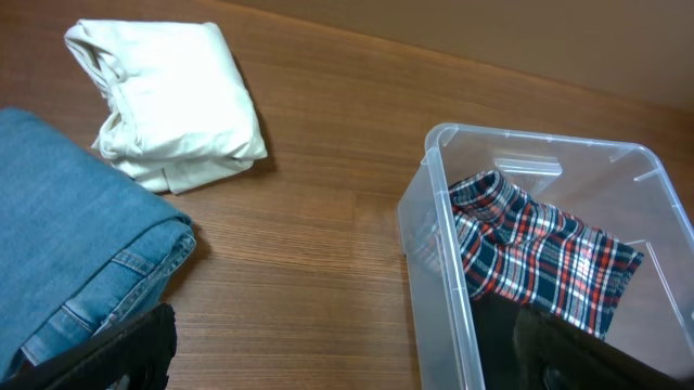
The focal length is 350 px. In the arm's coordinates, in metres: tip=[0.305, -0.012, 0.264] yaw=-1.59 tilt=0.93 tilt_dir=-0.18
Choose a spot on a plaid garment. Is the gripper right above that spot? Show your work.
Plaid garment: pixel (543, 260)
Where the gripper would land: (284, 353)
Offset right in the picture ≈ 0.266 m
Offset up in the picture ≈ 0.094 m
Picture right, in the arm's axes = (cos(yaw), sin(yaw)) = (cos(-1.59), sin(-1.59)) = (-0.019, -1.000)
Picture up, in the arm's axes = (-sin(yaw), cos(yaw)) = (1.000, -0.019)
Move = offset right × picture right + offset up × picture up = 0.266 × (-0.019, -1.000) + 0.094 × (1.000, -0.019) = (0.089, -0.268) m
New position = tip + move = (0.305, -0.012) + (0.089, -0.268) = (0.394, -0.280) m
Distance to move = √(0.089² + (-0.268)²) = 0.282 m
Lined up (within 0.02 m)? 0.282 ≥ 0.02, so no
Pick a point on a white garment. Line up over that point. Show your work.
White garment: pixel (179, 137)
Where the gripper would land: (284, 353)
Offset right in the picture ≈ -0.121 m
Offset up in the picture ≈ 0.184 m
Picture right, in the arm's axes = (cos(yaw), sin(yaw)) = (cos(-1.59), sin(-1.59)) = (-0.019, -1.000)
Picture up, in the arm's axes = (-sin(yaw), cos(yaw)) = (1.000, -0.019)
Move = offset right × picture right + offset up × picture up = -0.121 × (-0.019, -1.000) + 0.184 × (1.000, -0.019) = (0.186, 0.118) m
New position = tip + move = (0.305, -0.012) + (0.186, 0.118) = (0.491, 0.106) m
Distance to move = √(0.186² + 0.118²) = 0.220 m
Lined up already (within 0.02 m)? 0.220 ≥ 0.02, so no
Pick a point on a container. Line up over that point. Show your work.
Container: pixel (599, 178)
Where the gripper would land: (284, 353)
Offset right in the picture ≈ 0.353 m
Offset up in the picture ≈ 0.196 m
Picture right, in the arm's axes = (cos(yaw), sin(yaw)) = (cos(-1.59), sin(-1.59)) = (-0.019, -1.000)
Picture up, in the arm's axes = (-sin(yaw), cos(yaw)) = (1.000, -0.019)
Move = offset right × picture right + offset up × picture up = 0.353 × (-0.019, -1.000) + 0.196 × (1.000, -0.019) = (0.189, -0.357) m
New position = tip + move = (0.305, -0.012) + (0.189, -0.357) = (0.494, -0.369) m
Distance to move = √(0.189² + (-0.357)²) = 0.404 m
Lined up already (within 0.02 m)? 0.404 ≥ 0.02, so no
